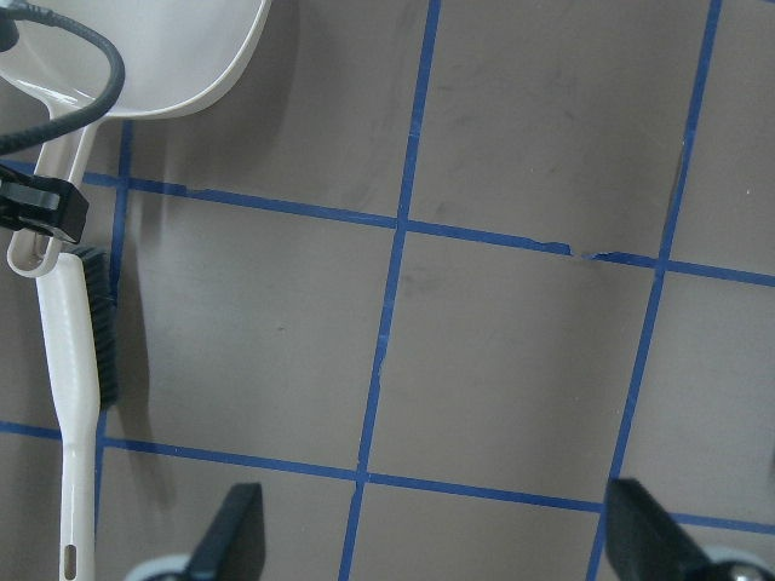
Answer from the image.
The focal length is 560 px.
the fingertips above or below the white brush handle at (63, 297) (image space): below
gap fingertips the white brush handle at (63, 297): 393 millimetres
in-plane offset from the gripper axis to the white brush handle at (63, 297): 270 millimetres left, 27 millimetres up
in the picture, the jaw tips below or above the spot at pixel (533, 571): above
